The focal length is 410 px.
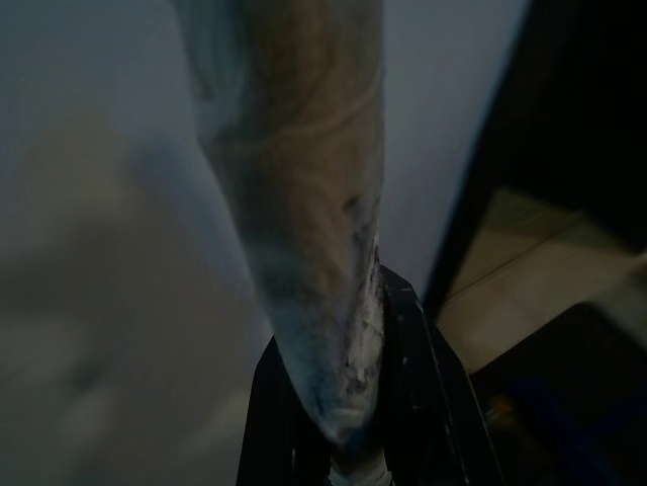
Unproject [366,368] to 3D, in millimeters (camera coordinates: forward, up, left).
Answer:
(66, -20, -6)

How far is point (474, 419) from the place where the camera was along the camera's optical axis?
0.062 meters

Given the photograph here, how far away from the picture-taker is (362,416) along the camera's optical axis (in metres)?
0.067

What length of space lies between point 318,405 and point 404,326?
0.019 m

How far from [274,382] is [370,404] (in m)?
0.016

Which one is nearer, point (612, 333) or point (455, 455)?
point (455, 455)

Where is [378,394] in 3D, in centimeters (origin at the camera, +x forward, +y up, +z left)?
(6.9, -2.5, -0.9)

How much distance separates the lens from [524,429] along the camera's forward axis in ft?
2.583

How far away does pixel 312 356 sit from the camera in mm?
61

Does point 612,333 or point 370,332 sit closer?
point 370,332

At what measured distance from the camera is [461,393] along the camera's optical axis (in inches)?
2.55

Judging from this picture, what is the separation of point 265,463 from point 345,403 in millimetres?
15

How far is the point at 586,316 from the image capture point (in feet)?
2.819

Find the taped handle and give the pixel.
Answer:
(313, 253)

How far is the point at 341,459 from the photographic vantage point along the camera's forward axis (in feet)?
0.224

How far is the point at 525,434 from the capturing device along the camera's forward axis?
78.9cm
